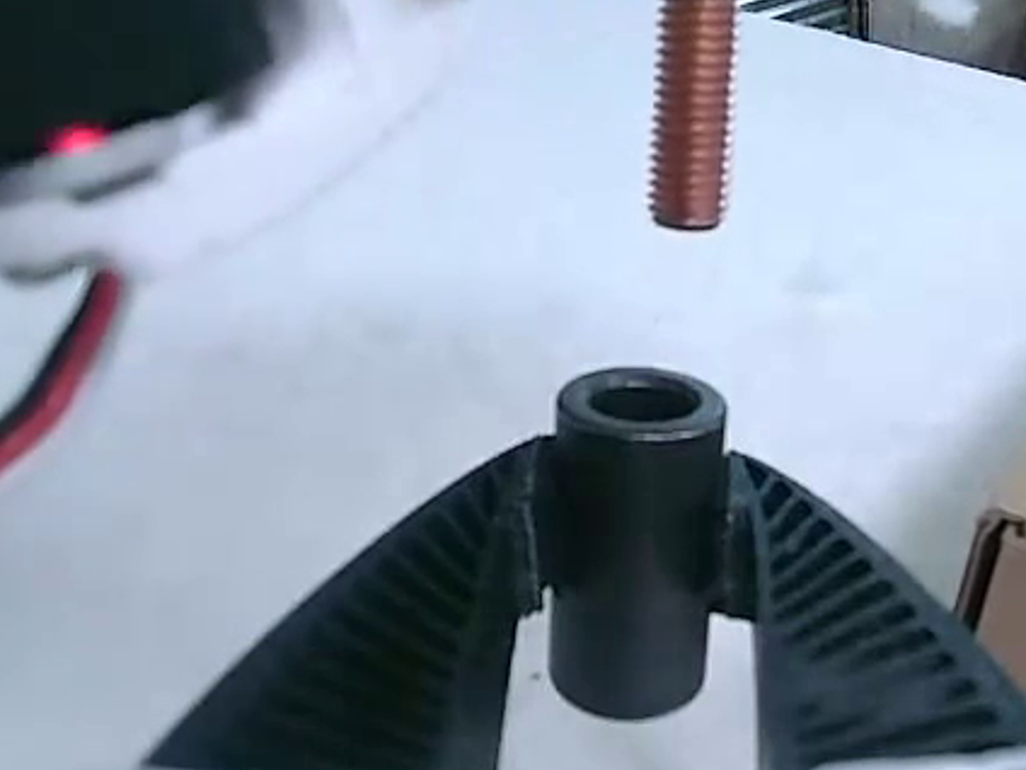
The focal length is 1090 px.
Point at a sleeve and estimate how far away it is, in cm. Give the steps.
Position in the image: (635, 543)
Opposite edges: (631, 369), (631, 720)
Size in the image = 720 - 369 = 351 px
True size ≈ 4.1 cm
Distance = focal length × true size / size in the image = 1090 × 4.1 / 351 = 12.7 cm
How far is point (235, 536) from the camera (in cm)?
20.2
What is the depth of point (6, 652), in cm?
17.7
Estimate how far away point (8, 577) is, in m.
0.191
